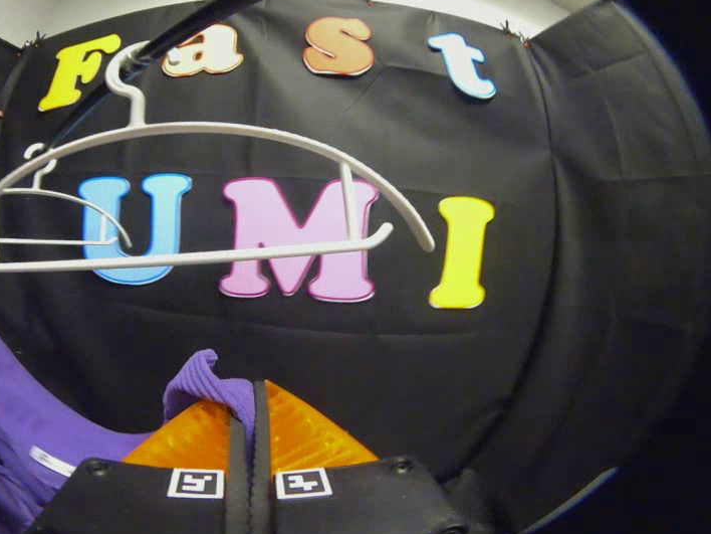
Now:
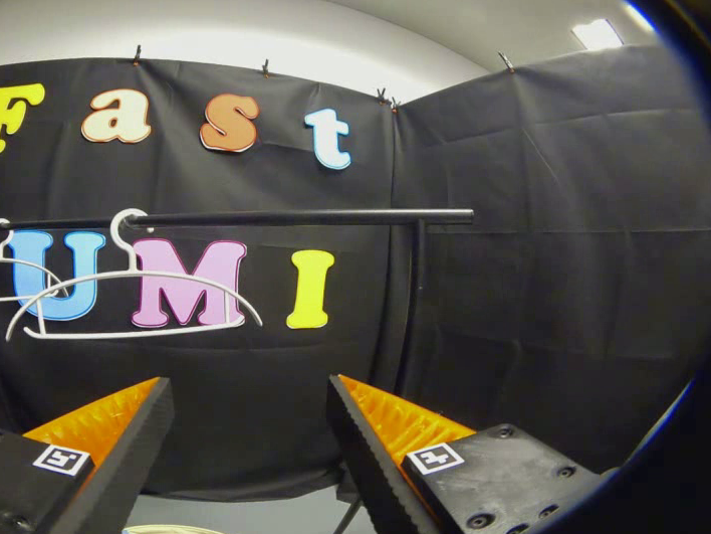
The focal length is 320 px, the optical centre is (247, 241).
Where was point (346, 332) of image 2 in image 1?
[502, 317]
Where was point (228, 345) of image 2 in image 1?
[349, 328]
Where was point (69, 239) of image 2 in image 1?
[148, 184]
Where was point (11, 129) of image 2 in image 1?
[86, 78]
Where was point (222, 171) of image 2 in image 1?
[337, 98]
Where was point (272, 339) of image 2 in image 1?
[408, 322]
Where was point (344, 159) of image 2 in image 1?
[488, 87]
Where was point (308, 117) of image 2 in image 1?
[432, 40]
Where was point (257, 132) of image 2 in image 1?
[374, 54]
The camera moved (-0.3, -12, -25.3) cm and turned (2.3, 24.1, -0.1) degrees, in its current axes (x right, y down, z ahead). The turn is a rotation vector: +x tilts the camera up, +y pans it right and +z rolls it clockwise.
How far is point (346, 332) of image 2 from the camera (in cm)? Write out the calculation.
Match in image 1: (502, 317)
Lens distortion: too large to triangulate
Depth by eye ≈ 106.7 cm
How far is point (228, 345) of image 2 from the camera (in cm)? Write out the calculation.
Match in image 1: (349, 328)
Lens distortion: too large to triangulate
Depth by eye ≈ 92.9 cm
